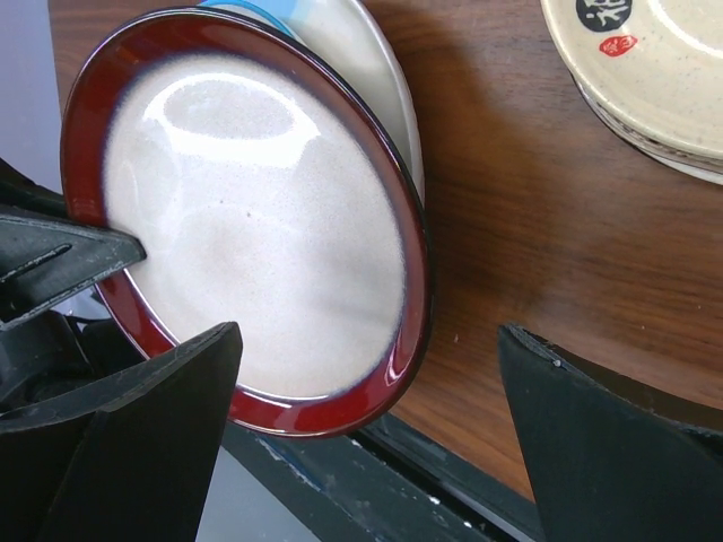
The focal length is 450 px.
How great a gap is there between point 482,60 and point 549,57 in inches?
1.21

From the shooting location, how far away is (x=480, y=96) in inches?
8.16

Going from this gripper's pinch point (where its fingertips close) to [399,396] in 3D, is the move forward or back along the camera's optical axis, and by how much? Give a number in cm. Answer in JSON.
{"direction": "forward", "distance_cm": 4.0}

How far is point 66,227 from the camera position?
22.4cm

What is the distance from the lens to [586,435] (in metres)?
0.088

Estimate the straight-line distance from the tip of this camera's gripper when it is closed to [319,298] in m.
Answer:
0.068

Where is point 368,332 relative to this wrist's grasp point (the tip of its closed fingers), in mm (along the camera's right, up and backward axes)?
(1, -7, -54)

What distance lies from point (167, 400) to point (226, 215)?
133 millimetres

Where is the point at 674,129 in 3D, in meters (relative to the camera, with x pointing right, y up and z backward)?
(0.096, 0.047, -0.138)

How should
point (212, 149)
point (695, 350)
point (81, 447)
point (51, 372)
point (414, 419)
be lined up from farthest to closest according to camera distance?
point (51, 372), point (414, 419), point (212, 149), point (695, 350), point (81, 447)

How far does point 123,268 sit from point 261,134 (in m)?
0.114

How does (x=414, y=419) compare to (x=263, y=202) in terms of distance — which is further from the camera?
(x=414, y=419)

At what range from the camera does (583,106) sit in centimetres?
18.0

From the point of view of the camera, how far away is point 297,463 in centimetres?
35.9

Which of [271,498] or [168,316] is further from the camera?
[271,498]

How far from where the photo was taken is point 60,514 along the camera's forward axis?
0.066m

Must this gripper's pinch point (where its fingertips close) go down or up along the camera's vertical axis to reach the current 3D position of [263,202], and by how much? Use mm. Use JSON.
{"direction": "up", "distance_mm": 53}

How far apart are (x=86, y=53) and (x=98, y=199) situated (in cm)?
35.5

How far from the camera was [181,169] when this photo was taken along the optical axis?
213 mm

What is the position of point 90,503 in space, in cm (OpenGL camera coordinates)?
(-4.5, -3.7, -7.1)

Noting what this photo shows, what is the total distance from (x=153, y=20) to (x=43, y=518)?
0.174 metres

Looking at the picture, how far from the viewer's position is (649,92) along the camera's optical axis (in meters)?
0.143

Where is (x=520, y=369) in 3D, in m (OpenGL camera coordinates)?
(0.043, -0.026, -0.127)

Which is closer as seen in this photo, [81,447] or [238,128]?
[81,447]

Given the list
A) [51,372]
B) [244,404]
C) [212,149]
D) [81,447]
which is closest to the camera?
[81,447]

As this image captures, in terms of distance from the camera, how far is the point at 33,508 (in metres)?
0.062

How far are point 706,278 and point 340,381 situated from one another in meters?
0.159
